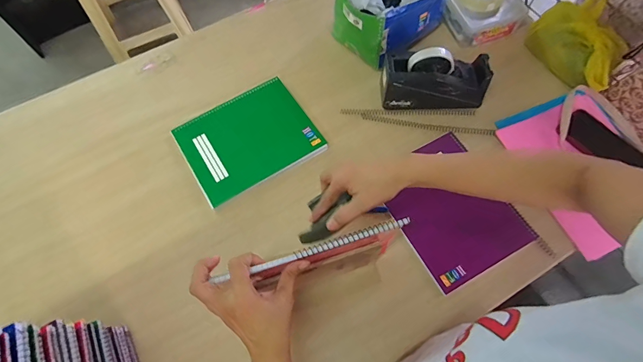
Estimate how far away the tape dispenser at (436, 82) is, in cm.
69.4
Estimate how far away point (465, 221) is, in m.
0.637
